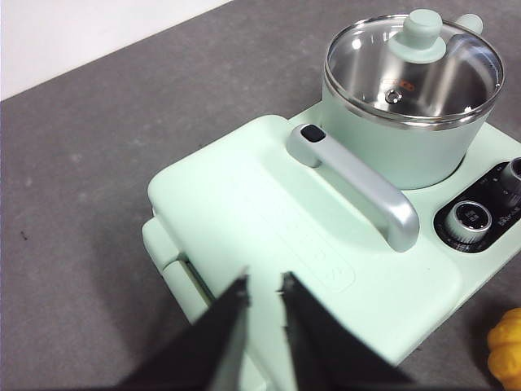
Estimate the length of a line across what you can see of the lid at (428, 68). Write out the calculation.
Physical size: about 15.5 cm
Edge pixels: (328, 51), (502, 82)
Size in pixels = sqrt((502 - 328)^2 + (82 - 51)^2) = 177 px
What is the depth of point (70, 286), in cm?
38.7
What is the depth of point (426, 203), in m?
0.36
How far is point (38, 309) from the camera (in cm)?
37.3
